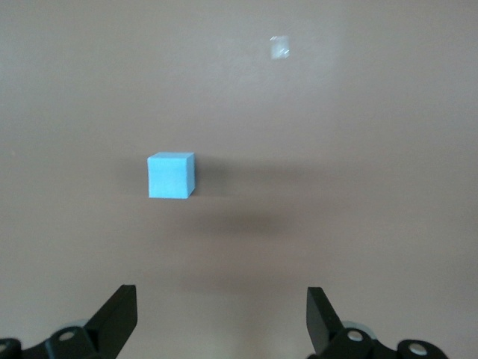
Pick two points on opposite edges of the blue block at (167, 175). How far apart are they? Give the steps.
Physical span ≈ 7.1 cm
Opposite edges: (149, 175), (194, 175)
Apparent span = 194 - 149 = 45 px
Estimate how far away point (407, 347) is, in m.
0.097
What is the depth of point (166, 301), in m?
0.557
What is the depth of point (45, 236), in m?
0.526
